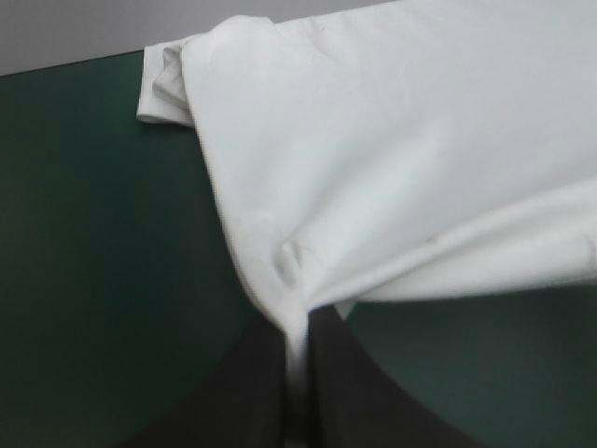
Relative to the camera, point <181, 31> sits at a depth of 45.4 centimeters.
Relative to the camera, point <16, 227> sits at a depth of 36.8 centimeters.
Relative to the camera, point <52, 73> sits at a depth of 42.4 centimeters.
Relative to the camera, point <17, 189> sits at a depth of 38.4 centimeters.
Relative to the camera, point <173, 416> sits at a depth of 6.7 centimeters.
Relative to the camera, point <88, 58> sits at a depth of 43.7 centimeters.
